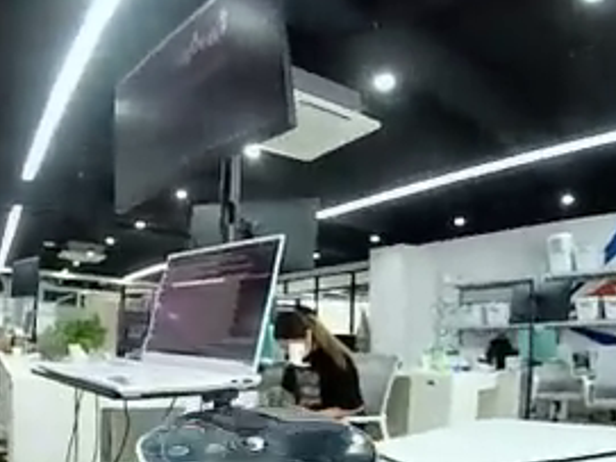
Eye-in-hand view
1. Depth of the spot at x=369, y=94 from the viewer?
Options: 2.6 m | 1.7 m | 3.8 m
3.8 m
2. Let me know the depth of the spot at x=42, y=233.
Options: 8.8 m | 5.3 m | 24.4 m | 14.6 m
5.3 m
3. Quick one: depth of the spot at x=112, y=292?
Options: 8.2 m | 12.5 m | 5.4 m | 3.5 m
5.4 m
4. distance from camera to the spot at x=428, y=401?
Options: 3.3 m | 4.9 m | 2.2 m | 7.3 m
3.3 m
